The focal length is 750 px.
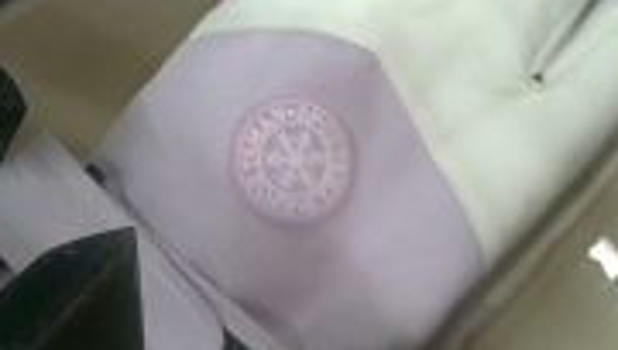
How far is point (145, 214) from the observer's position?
0.174 meters

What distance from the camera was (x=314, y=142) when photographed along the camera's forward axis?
0.575 ft

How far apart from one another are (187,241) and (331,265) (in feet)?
0.112

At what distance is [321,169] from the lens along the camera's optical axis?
17.6 cm

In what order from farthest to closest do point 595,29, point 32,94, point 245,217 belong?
1. point 32,94
2. point 595,29
3. point 245,217

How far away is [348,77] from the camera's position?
180 mm

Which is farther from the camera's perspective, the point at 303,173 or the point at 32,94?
the point at 32,94

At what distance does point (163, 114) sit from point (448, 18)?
7.3 cm

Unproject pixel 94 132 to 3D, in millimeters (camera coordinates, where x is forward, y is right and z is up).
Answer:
(256, -72, 14)

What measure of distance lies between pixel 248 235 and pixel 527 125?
7.0 cm

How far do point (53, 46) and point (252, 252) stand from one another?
0.111 m

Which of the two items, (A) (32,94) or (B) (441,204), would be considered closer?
(B) (441,204)

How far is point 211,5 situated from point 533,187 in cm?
13.1

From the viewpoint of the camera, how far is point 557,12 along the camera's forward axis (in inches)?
7.47

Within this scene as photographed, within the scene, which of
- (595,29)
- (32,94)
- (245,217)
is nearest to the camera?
(245,217)

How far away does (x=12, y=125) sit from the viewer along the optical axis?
13.7 cm

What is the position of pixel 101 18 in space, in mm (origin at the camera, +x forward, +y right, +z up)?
(241, -64, 48)

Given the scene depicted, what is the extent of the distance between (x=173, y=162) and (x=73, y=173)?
0.022 metres

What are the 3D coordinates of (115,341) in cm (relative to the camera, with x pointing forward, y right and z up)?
(8.5, -2.2, -1.9)

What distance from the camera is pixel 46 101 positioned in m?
0.245

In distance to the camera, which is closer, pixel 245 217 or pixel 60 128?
pixel 245 217

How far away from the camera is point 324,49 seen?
18.1cm

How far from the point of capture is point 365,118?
0.180m
